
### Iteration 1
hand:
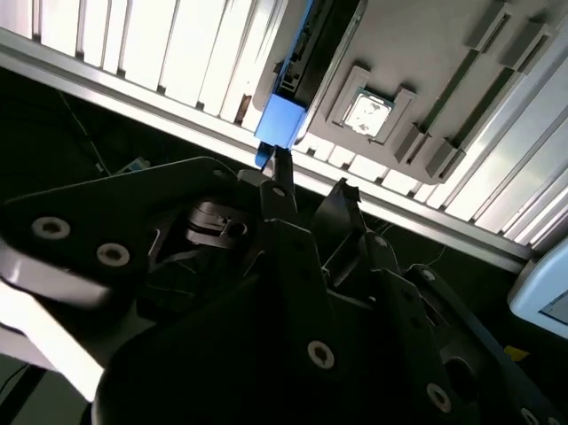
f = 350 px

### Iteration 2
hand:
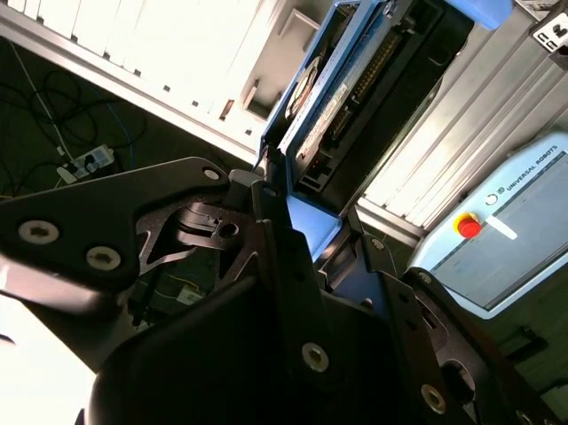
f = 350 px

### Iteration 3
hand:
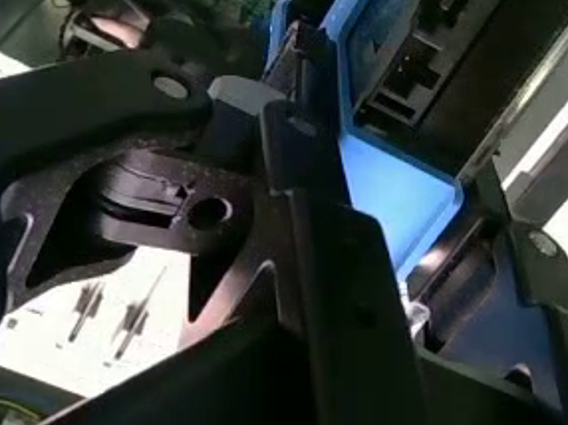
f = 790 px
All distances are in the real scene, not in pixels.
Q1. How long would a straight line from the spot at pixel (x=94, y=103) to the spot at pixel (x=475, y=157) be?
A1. 6.8 cm

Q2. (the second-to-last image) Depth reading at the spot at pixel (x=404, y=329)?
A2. 8.5 cm

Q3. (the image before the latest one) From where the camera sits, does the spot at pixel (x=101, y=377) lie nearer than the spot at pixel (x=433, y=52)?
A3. yep

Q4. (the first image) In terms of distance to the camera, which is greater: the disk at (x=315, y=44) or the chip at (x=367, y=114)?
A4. the chip

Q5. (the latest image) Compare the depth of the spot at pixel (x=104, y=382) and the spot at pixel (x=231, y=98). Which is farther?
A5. the spot at pixel (x=104, y=382)

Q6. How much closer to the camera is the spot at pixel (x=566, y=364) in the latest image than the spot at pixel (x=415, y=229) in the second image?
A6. 48.0 cm

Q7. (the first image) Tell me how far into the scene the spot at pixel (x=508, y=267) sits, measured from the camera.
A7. 41.9 cm

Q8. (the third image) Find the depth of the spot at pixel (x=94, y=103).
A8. 9.7 cm

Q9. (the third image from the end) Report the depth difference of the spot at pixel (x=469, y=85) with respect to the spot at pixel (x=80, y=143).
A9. -96.3 cm

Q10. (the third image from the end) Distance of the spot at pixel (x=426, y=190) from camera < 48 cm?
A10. yep

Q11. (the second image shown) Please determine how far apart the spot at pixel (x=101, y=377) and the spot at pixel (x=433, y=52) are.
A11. 12.1 cm

